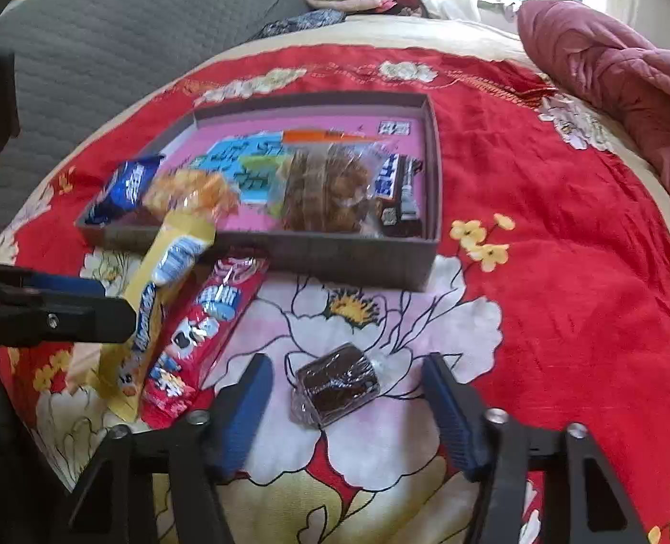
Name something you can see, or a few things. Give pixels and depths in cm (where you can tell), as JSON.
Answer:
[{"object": "pink quilt", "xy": [639, 90]}, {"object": "brown cake", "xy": [340, 383], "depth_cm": 10.6}, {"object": "box", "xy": [352, 262], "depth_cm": 14.6}, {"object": "bedspread", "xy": [566, 244], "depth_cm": 17.0}]

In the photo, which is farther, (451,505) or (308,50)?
(308,50)

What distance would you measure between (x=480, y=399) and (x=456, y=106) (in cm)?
33.5

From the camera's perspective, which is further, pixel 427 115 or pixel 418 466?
pixel 427 115

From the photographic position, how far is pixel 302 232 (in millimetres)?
138

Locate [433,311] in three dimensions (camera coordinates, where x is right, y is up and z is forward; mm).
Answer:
(49, -20, 140)

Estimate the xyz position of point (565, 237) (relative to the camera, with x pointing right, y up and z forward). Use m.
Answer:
(0.181, 0.029, 0.178)

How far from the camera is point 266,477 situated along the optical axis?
0.313ft

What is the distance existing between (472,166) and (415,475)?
222mm

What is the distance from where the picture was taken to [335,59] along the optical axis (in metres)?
0.449

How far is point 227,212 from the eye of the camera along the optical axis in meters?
0.196

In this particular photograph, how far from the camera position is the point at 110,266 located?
190 millimetres

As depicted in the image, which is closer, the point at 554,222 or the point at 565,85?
the point at 554,222

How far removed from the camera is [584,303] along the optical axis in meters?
0.121

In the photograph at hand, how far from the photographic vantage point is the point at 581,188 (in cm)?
18.8

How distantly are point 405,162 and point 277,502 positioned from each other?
0.681 ft

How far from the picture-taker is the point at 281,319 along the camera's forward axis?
14.8 centimetres

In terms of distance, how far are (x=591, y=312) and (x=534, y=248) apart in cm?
6.0
